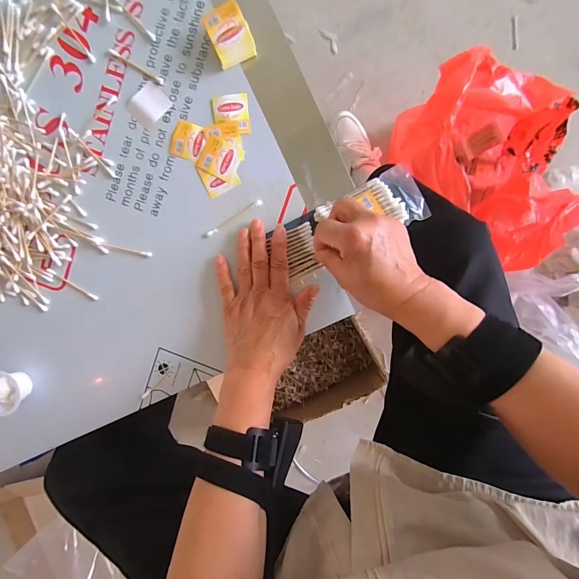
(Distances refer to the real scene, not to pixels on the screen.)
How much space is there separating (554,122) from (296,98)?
564mm

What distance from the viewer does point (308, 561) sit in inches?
11.29

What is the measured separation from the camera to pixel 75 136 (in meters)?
0.368

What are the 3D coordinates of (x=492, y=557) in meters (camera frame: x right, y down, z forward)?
(0.124, 0.165, 0.204)

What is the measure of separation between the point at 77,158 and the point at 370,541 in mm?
491

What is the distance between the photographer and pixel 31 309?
391 mm

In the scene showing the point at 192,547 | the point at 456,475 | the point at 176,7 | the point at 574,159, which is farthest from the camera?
the point at 574,159

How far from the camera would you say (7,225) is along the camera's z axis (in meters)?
0.367

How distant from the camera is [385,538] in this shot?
0.865ft

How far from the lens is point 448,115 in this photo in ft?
1.728

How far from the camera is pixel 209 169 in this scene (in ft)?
1.205

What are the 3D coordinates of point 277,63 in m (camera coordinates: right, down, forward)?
(-0.015, -0.250, 0.360)

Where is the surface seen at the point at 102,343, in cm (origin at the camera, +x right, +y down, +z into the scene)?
(-23.0, 6.6, 38.4)

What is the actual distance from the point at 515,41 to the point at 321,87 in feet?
1.455

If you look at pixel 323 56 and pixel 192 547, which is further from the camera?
pixel 323 56

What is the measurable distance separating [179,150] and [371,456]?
406mm

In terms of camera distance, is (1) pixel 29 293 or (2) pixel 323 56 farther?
(2) pixel 323 56

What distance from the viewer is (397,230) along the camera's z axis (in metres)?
0.302

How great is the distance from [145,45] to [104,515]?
21.41 inches

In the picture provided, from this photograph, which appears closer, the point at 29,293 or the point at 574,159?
the point at 29,293

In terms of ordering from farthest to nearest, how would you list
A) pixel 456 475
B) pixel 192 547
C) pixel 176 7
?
1. pixel 176 7
2. pixel 456 475
3. pixel 192 547

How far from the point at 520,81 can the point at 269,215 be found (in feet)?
1.888

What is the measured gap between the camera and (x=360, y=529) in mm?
277
